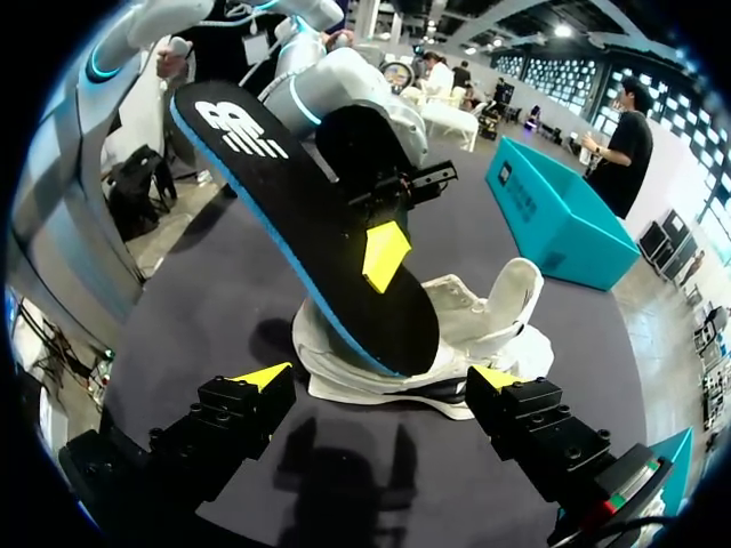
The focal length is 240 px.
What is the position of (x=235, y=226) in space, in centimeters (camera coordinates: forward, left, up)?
(35.3, 25.0, 9.3)

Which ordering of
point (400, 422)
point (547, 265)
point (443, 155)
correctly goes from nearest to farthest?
point (400, 422) < point (547, 265) < point (443, 155)

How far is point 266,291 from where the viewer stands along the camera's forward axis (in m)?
0.29

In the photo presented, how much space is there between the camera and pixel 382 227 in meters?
0.15

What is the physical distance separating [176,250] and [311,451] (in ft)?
1.25

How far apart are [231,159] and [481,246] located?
409 millimetres

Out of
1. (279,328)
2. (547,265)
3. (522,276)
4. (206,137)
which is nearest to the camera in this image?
(206,137)

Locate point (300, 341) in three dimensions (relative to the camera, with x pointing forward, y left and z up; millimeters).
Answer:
(165, 59, -45)

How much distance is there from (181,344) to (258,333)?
0.382ft

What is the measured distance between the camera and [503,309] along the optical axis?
17.3 centimetres

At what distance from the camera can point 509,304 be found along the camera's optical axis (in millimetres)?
166

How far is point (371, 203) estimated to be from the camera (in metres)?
0.18

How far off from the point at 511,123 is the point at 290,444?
7.18 meters

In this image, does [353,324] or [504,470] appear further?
[504,470]

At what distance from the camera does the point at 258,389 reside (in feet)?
0.23

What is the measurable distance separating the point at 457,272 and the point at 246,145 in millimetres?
327

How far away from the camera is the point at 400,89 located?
2.17 m

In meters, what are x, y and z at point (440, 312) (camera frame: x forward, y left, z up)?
(0.205, -0.052, -0.028)

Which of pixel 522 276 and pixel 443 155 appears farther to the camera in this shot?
pixel 443 155

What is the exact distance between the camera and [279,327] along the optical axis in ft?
0.86

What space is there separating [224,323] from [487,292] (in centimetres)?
36.6

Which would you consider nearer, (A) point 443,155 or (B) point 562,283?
(B) point 562,283

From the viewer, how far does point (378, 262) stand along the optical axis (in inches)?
5.53
